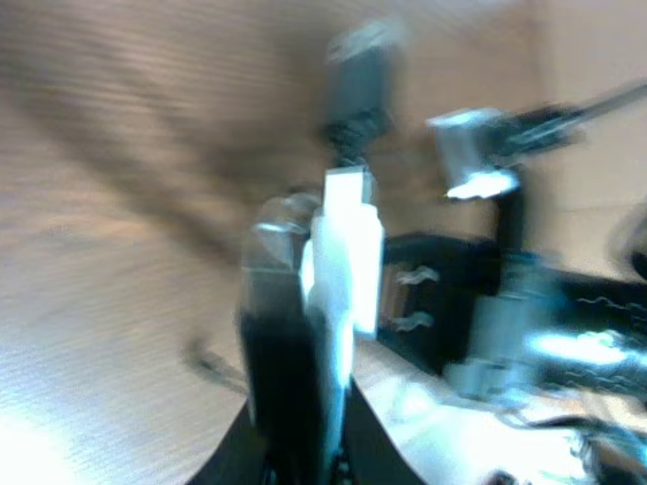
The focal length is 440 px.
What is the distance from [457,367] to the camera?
177mm

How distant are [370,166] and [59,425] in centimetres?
32.2

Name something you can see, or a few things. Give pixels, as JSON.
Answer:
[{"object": "black plug", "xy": [361, 82]}]

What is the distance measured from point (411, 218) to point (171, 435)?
0.315 metres

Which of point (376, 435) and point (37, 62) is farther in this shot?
point (37, 62)

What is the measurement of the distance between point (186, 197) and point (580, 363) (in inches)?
9.37

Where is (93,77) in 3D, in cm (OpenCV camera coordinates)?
(-13.4, -9.6, 24.9)

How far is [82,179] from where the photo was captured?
0.796 feet

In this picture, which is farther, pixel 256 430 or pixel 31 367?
pixel 31 367

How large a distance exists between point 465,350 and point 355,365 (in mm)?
236

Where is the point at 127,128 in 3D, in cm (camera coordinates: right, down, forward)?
(-11.9, -6.9, 26.1)

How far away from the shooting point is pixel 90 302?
24.3cm

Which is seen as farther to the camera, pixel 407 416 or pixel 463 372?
pixel 407 416

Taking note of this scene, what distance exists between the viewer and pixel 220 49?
0.312 metres

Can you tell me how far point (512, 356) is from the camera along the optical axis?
0.170 m

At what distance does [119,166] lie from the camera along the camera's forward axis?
25.7 cm

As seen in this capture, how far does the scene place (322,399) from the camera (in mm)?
72

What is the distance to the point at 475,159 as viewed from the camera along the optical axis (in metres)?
0.198
